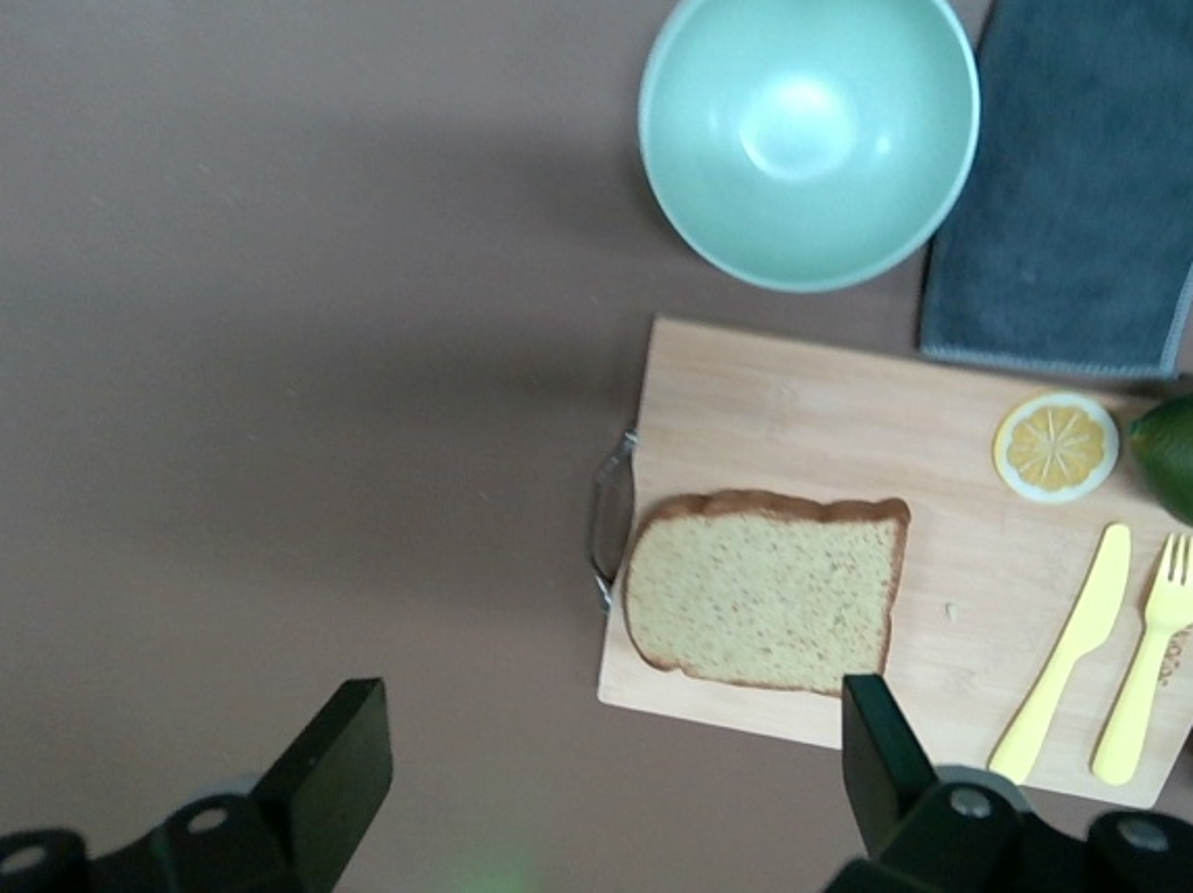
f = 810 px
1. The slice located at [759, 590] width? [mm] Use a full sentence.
The slice located at [759, 590] is roughly 138 millimetres across.
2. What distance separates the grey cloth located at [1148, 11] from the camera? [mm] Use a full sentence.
The camera is separated from the grey cloth located at [1148, 11] by 335 millimetres.
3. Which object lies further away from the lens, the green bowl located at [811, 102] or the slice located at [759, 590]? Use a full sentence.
Of the green bowl located at [811, 102] and the slice located at [759, 590], the camera is farther from the slice.
